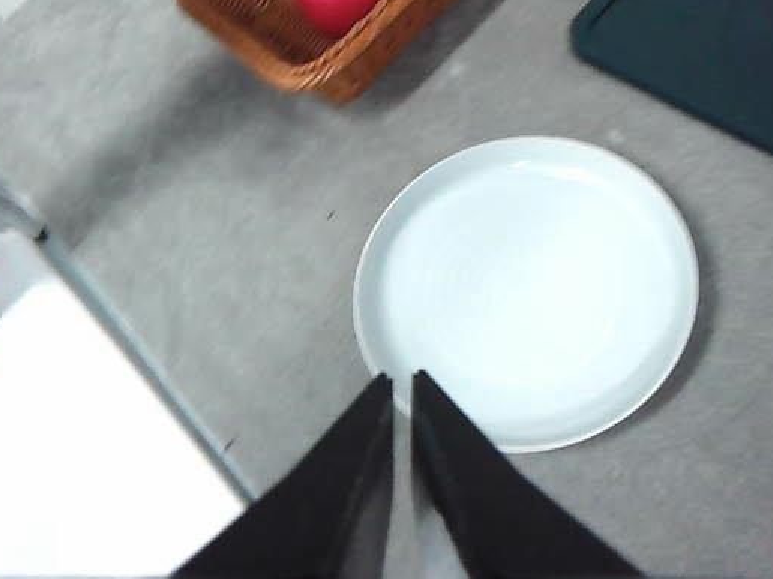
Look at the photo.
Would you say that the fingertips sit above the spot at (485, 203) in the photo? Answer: no
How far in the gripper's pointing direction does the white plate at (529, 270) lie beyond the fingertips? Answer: about 24.7 cm
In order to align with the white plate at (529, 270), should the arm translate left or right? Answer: right
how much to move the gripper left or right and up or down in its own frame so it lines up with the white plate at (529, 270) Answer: right: 7.4 cm, then down: 8.8 cm
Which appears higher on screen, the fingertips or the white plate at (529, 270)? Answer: the white plate at (529, 270)
